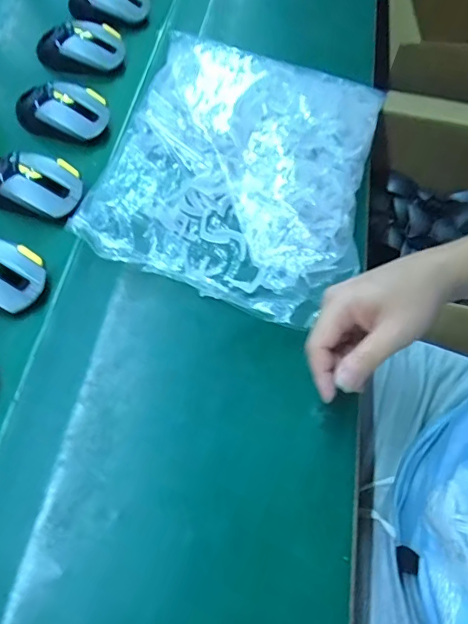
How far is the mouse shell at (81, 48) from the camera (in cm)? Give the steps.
Edge pixels: (37, 43), (125, 52)
Real span ≈ 12.1 cm
Apparent span = √((125 − 37)² + (52 − 43)²) = 88 px
Focal length ≈ 460 px
Distance = focal length × real span ÷ apparent span = 460 × 12.1 ÷ 88 = 63.2 cm
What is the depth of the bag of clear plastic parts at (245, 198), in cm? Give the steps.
Edge pixels: (100, 176), (358, 272)
Real span ≈ 31.6 cm
Apparent span = √((358 − 100)² + (272 − 176)²) = 275 px
Distance = focal length × real span ÷ apparent span = 460 × 31.6 ÷ 275 = 52.9 cm
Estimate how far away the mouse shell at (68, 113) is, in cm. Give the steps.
Edge pixels: (17, 101), (109, 122)
Real span ≈ 11.7 cm
Apparent span = √((109 − 17)² + (122 − 101)²) = 94 px
Distance = focal length × real span ÷ apparent span = 460 × 11.7 ÷ 94 = 57.3 cm
